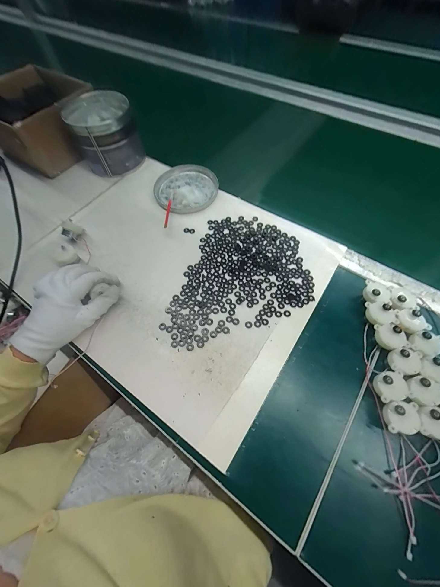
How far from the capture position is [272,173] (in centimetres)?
68.2

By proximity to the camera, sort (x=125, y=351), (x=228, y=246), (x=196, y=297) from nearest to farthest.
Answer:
(x=125, y=351) → (x=196, y=297) → (x=228, y=246)

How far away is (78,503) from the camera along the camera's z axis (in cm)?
20.4

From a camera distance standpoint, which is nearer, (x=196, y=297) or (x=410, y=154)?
(x=196, y=297)

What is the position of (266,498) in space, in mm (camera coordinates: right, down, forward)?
(50, 220, 242)

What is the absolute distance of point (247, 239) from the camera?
398 millimetres

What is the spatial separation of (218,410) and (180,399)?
51mm

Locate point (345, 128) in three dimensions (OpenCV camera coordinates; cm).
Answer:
(34.0, -44.4, 60.6)

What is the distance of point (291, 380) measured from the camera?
0.963ft

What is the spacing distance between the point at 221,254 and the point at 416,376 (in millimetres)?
310

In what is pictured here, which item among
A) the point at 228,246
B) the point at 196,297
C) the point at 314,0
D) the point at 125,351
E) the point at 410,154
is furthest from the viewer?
the point at 314,0

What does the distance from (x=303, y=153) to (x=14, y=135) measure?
0.672 m

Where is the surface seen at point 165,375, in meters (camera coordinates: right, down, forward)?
(-0.072, 0.109, 0.299)

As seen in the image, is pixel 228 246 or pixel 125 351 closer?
pixel 125 351

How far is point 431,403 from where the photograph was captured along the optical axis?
0.830 feet

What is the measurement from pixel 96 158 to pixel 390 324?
58.9 cm

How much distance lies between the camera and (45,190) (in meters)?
0.475

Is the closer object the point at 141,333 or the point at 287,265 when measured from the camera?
the point at 141,333

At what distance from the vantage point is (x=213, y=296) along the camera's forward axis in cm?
35.2

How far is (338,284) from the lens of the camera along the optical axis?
35.6 centimetres

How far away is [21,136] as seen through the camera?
404mm

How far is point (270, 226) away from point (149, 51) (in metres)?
0.764

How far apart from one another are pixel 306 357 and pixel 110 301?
0.955ft
